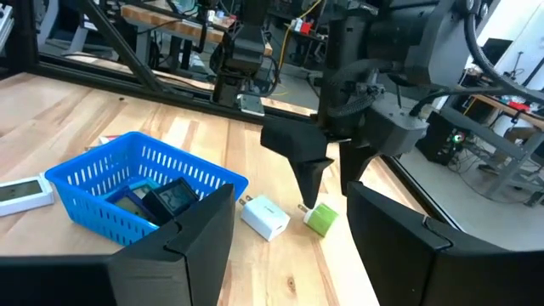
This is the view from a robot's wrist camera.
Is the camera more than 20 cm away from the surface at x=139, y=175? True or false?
True
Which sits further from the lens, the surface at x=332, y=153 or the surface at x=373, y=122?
surface at x=332, y=153
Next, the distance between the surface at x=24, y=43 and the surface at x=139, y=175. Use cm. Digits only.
35.6
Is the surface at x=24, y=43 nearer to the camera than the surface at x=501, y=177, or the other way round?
surface at x=24, y=43
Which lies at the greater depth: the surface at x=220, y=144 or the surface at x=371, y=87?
surface at x=220, y=144
